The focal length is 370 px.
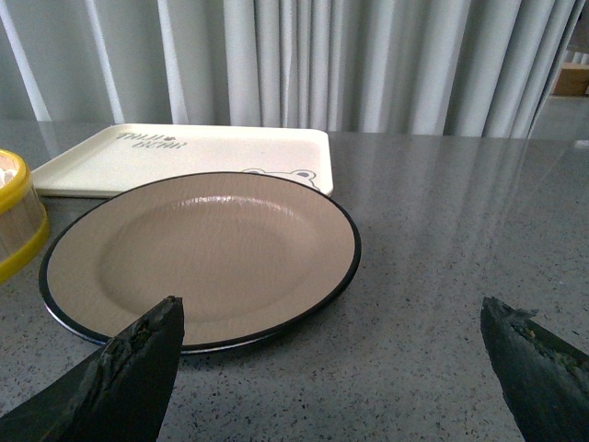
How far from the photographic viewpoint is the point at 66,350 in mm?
242

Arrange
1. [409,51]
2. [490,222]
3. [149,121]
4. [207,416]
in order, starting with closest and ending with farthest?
[207,416], [490,222], [409,51], [149,121]

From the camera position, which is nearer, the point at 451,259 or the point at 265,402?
the point at 265,402

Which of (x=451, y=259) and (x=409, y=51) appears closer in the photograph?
(x=451, y=259)

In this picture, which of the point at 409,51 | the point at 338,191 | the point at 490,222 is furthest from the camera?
the point at 409,51

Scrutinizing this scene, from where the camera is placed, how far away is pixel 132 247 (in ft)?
0.973

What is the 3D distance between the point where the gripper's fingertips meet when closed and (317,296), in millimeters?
125

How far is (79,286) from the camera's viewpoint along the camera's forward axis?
231 mm

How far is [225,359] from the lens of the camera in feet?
0.777

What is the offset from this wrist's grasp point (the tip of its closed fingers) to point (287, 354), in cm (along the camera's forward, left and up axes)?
(14.1, 1.3, -6.2)

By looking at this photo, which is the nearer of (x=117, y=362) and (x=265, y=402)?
(x=117, y=362)

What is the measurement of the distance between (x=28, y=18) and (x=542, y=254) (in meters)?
0.836

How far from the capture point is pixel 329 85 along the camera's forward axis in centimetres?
66.0

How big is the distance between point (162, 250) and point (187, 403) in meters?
0.137

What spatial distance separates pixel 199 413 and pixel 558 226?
16.07 inches

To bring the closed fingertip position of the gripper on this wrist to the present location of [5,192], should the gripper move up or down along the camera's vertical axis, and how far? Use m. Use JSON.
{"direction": "up", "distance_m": 0.049}

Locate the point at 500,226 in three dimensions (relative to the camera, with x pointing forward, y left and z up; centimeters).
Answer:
(39.5, -22.3, -0.1)

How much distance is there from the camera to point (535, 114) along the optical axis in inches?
26.06

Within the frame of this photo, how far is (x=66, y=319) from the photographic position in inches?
7.83

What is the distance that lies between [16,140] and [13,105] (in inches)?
6.00

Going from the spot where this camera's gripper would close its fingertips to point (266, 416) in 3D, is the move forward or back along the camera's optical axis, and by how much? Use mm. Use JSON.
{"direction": "forward", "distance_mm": 103}

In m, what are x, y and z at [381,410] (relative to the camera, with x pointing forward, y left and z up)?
(0.208, -0.050, -0.106)

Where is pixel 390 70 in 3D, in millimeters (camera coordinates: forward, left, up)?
(643, -169, 274)

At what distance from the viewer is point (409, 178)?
51.1 centimetres

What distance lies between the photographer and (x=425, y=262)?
0.335 m

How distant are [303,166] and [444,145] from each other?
288 mm

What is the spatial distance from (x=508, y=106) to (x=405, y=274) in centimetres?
51.4
